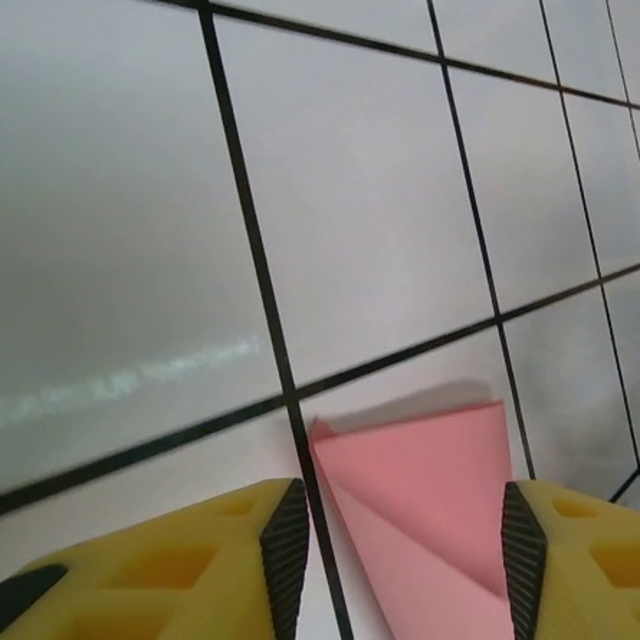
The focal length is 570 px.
Follow the gripper's pointing line: does it get within 3 centimeters of the pink paper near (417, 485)?
No.
What is the projected distance from the fingertips to the pink paper along the approach direction (cm)? Tell me briefly.
6.3 centimeters from the fingertips.
